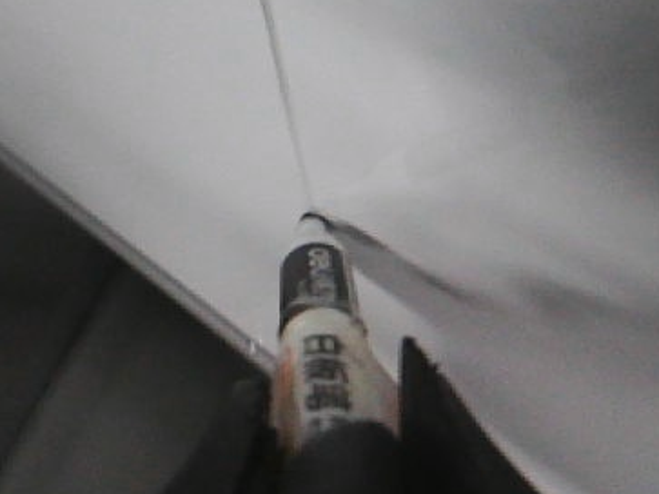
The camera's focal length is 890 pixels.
**Question:** Work out how far the point at (420, 237) is from the camera's viewpoint.
A. 18.2 centimeters
B. 39.7 centimeters
C. 8.3 centimeters
D. 86.8 centimeters
**Answer:** A

**Question:** the point at (149, 46) or the point at (423, 237) nearer to camera
A. the point at (423, 237)
B. the point at (149, 46)
**Answer:** A

**Question:** Depth estimate for the point at (423, 108), please.
A. 14.9 centimeters
B. 24.8 centimeters
C. 9.0 centimeters
**Answer:** A

**Question:** Say the depth of the point at (538, 20).
A. 11.6 centimeters
B. 5.6 centimeters
**Answer:** A

**Question:** What is the direct line distance between the point at (423, 237) and the point at (538, 20)?
A. 15.3 centimeters
B. 7.0 centimeters
C. 33.4 centimeters
D. 73.0 centimeters
**Answer:** B

**Question:** Depth to the point at (180, 129), please.
A. 46.2 centimeters
B. 12.4 centimeters
C. 23.9 centimeters
D. 88.9 centimeters
**Answer:** C

**Question:** How far from the point at (180, 129) is the point at (149, 46)?
A. 0.6 centimeters
B. 1.8 centimeters
C. 1.1 centimeters
D. 3.0 centimeters
**Answer:** D

